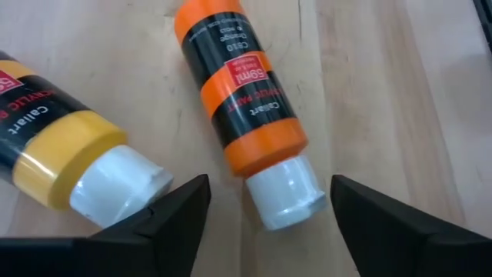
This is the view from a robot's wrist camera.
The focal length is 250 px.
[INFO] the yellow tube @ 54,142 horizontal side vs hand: left
